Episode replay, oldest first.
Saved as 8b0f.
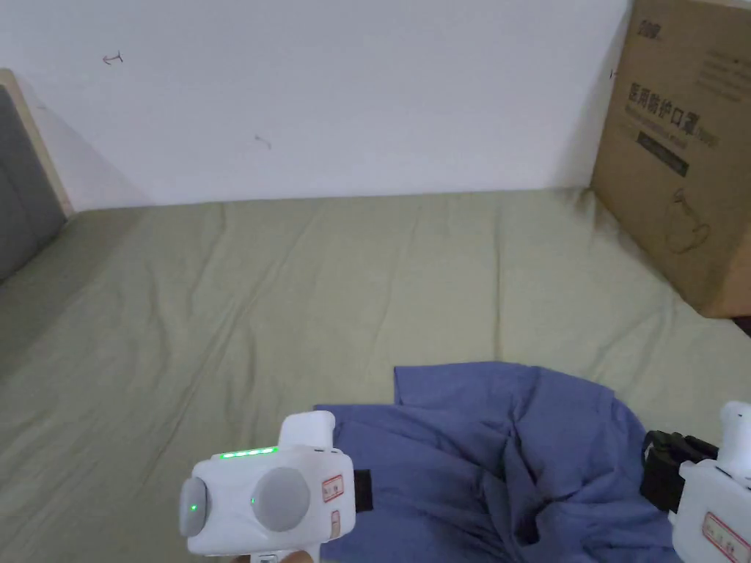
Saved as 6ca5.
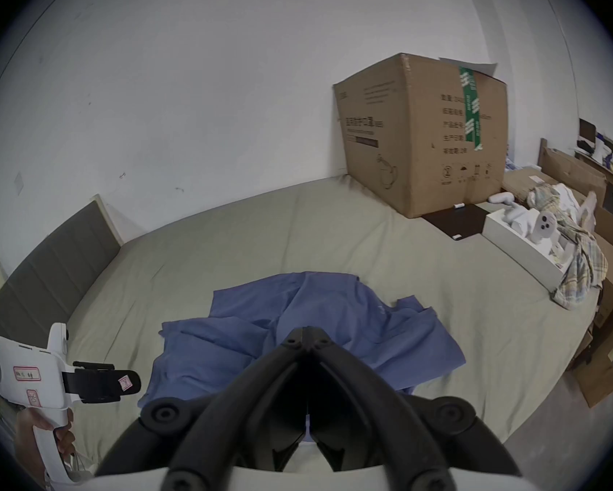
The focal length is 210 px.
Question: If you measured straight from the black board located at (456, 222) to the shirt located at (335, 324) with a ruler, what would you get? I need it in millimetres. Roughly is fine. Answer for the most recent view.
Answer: 503 millimeters

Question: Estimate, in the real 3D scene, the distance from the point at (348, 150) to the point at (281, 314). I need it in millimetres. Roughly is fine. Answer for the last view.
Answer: 899 millimeters

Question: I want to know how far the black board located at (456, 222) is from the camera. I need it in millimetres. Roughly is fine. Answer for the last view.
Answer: 531 millimeters

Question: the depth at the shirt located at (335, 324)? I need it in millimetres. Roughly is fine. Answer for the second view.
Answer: 336 millimeters

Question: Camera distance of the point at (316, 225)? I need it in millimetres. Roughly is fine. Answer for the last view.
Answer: 655 millimeters

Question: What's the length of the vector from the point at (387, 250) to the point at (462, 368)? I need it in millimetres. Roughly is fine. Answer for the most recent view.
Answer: 325 millimeters

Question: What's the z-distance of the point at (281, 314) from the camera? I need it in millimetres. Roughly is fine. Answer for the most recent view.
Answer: 374 millimeters

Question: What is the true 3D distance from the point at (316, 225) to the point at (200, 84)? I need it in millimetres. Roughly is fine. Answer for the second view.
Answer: 904 millimeters

